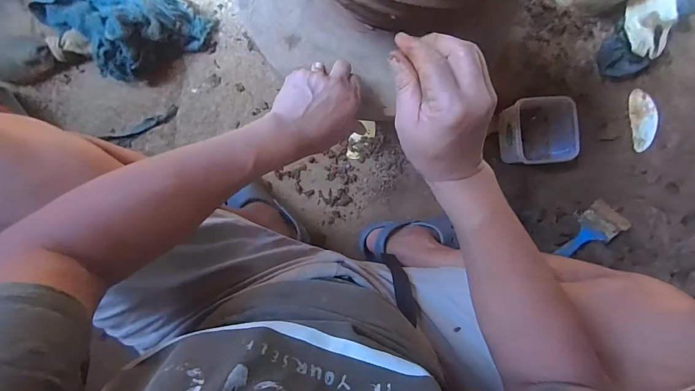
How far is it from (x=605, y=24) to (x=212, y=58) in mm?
859

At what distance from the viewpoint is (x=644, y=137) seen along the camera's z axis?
82.3 centimetres

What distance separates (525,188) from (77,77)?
3.148 feet

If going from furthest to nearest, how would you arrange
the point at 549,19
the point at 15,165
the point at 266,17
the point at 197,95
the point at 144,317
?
the point at 549,19
the point at 197,95
the point at 266,17
the point at 144,317
the point at 15,165

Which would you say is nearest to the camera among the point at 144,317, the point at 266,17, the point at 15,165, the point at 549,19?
the point at 15,165

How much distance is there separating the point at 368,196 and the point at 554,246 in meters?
0.41

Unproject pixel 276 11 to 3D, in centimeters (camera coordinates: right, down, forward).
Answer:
(-9.6, -24.9, 48.8)

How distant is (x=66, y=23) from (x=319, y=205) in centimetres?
59.1

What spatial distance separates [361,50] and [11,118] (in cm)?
39.6

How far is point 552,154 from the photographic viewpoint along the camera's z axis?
0.78 metres

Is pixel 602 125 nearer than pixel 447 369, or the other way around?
pixel 447 369

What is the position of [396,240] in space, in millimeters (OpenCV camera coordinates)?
(93, 85, 684)

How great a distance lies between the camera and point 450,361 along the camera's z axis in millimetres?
444

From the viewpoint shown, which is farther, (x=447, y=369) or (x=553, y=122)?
(x=553, y=122)

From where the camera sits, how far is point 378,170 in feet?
2.56

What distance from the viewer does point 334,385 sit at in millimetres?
280

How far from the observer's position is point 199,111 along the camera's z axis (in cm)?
72.7

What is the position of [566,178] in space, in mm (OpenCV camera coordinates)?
(490, -38, 801)

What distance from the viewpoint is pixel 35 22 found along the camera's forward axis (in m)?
0.70

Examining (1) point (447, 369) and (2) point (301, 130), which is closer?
(2) point (301, 130)

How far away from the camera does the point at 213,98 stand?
73.7cm

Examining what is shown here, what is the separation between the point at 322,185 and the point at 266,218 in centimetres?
16.4

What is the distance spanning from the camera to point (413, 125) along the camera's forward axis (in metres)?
0.32
